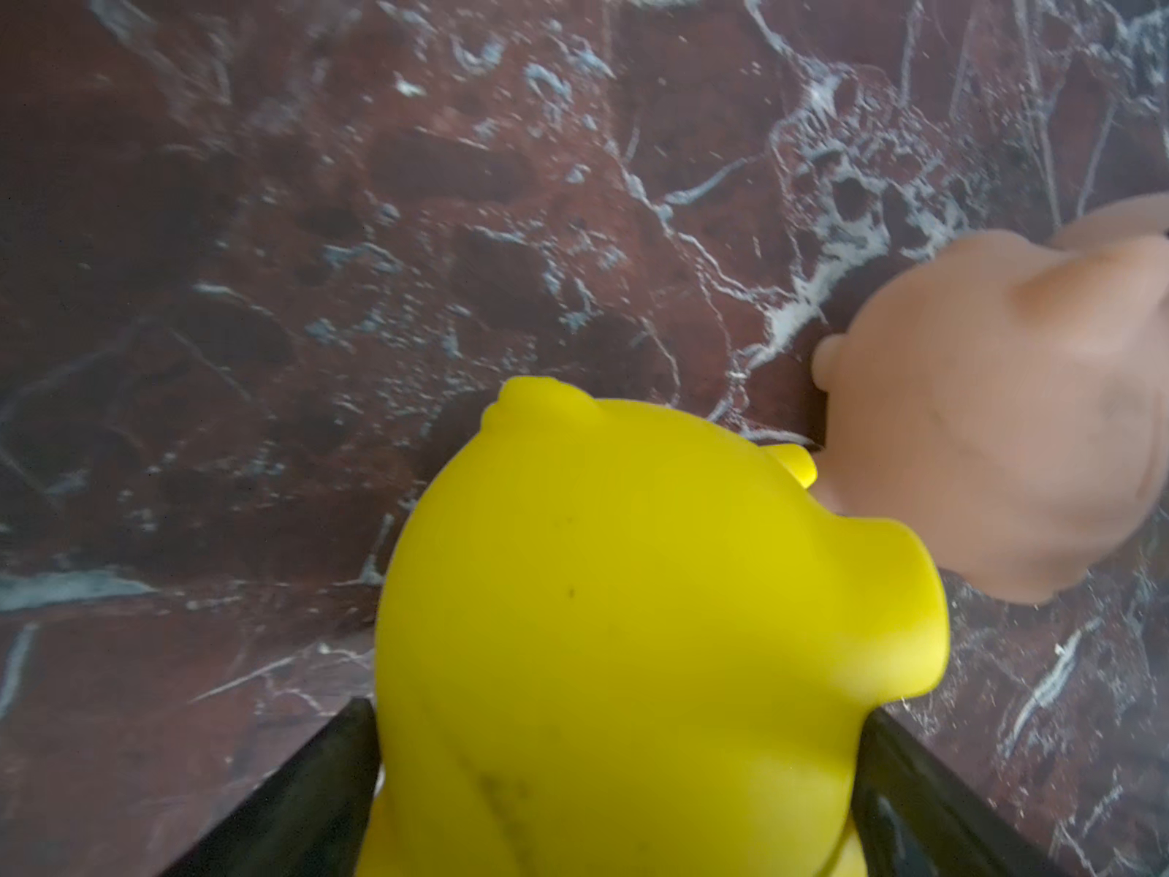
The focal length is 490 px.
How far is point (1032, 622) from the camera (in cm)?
30.4
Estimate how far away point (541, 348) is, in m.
0.174
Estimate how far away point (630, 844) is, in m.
0.067
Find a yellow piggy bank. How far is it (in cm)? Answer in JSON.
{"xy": [644, 634], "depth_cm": 7.1}
